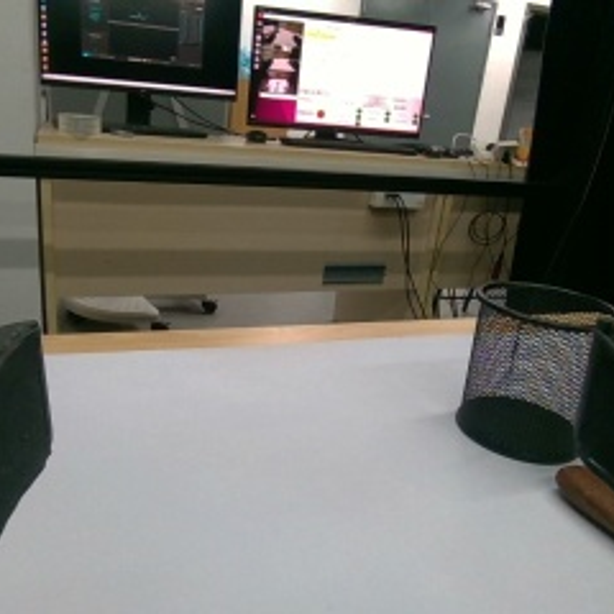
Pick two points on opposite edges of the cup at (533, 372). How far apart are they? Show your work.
Actual size ≈ 12.5 cm
Edges: (516, 459), (550, 288)
Apparent size = √((550 − 516)² + (459 − 288)²) = 174 px
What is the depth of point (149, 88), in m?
1.738
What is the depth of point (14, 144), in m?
1.294
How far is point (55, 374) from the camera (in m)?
0.423
